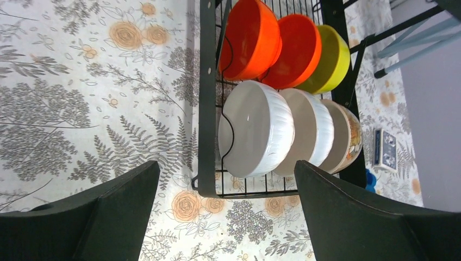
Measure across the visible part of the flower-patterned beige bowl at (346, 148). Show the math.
Actual span: about 8.8 cm
Edges: (340, 170), (342, 106)
Span in the image = sqrt((342 - 340)^2 + (170 - 106)^2) = 64 px
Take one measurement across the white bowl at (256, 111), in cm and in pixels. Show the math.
Actual span: about 10.6 cm
Edges: (256, 81), (256, 176)
Span in the image = 176 - 81 = 95 px
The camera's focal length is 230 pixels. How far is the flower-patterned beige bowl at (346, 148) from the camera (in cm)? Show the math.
Depth = focal length * actual span / span in the image = 230 * 8.8 / 64 = 31.6 cm
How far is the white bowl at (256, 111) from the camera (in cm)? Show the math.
Depth = focal length * actual span / span in the image = 230 * 10.6 / 95 = 25.7 cm
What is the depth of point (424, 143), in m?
0.641
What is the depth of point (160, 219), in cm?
28.6
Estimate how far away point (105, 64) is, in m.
0.288
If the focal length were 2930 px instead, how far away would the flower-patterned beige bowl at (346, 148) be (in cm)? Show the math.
Depth = focal length * actual span / span in the image = 2930 * 8.8 / 64 = 402.9 cm
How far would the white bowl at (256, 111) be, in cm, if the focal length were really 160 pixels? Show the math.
Depth = focal length * actual span / span in the image = 160 * 10.6 / 95 = 17.9 cm
